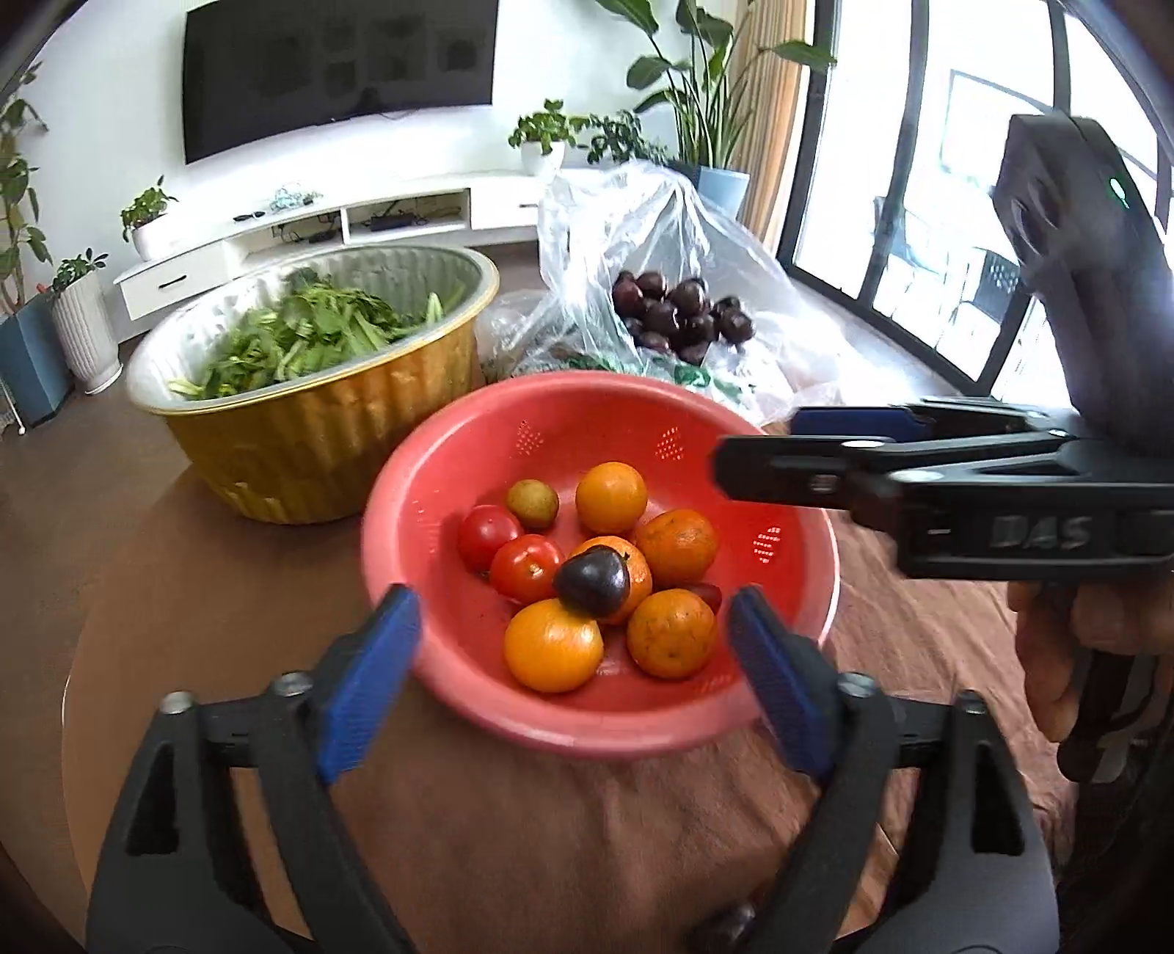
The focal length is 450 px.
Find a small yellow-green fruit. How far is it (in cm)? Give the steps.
Position in the image: (533, 503)
Edge pixels: (516, 482), (553, 525)
Size in pixels = sqrt((553 - 516)^2 + (525 - 482)^2) = 57 px
True size: about 2.9 cm
Depth = focal length * true size / size in pixels = 450 * 2.9 / 57 = 22.9 cm
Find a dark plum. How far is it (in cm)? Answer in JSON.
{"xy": [593, 584], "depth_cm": 15.8}
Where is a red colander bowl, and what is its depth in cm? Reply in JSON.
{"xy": [558, 426], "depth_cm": 25.0}
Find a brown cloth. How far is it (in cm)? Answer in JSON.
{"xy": [588, 823], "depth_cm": 13.4}
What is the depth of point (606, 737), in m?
0.11
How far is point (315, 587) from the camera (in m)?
0.20
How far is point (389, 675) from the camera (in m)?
0.09
